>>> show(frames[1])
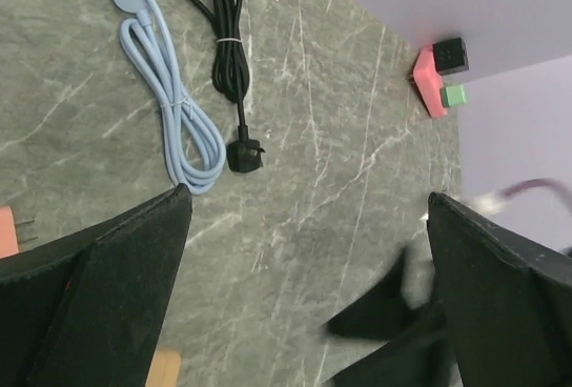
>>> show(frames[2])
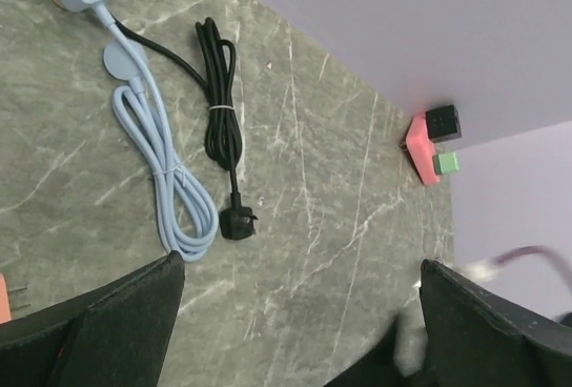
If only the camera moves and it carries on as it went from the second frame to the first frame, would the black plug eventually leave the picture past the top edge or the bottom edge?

the top edge

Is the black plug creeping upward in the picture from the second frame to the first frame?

yes

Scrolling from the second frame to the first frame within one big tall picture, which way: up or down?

down

